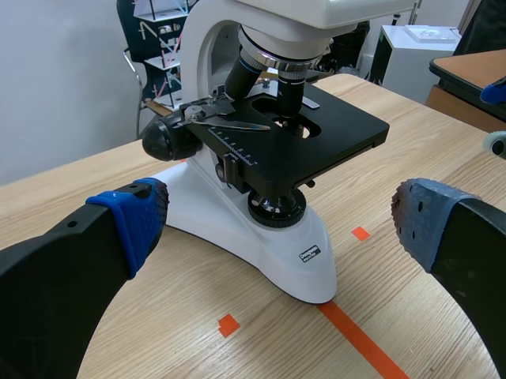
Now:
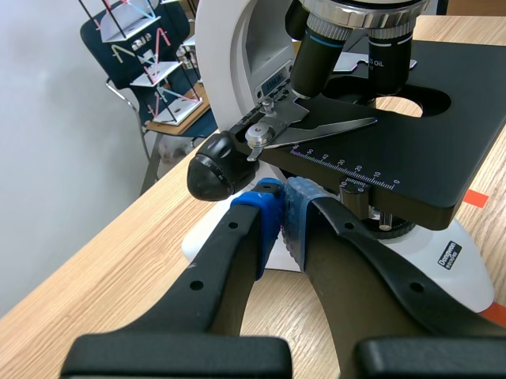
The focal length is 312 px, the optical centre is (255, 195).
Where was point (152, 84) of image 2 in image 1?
[163, 67]
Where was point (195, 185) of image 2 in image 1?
[147, 140]
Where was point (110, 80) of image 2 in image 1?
[128, 51]
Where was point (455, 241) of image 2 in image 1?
[318, 246]
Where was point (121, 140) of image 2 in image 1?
[118, 107]
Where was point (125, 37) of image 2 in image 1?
[154, 19]
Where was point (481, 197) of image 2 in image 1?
[365, 234]
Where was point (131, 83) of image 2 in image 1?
[146, 60]
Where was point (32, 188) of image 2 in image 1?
[17, 117]
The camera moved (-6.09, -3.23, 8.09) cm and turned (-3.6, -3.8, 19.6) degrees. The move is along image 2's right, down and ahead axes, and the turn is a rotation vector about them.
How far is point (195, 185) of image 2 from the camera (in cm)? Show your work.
Same point in image 1: (147, 140)
Lens distortion: small
Corrected for the turn = (147, 140) rotated by (3.6, 3.8, -19.6) degrees = (153, 157)
Disparity in x = 153 - 195 = -42 px
Pixels from centre = 153 - 255 = -102 px
Depth = (focal length * move right - pixels from centre * move ahead) / disparity = (312 * (-6.09) - (-102) * 8.09) / (-42) = (-1900.08 - (-825.18)) / (-42) = -1074.9 / (-42) = 25.6 cm
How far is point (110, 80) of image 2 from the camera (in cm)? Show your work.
Same point in image 1: (128, 51)
Lens distortion: small
Corrected for the turn = (128, 51) rotated by (3.6, 3.8, -19.6) degrees = (105, 80)
Disparity in x = 105 - 110 = -5 px, too small to triangulate
Estimated depth ~ 110.4 cm
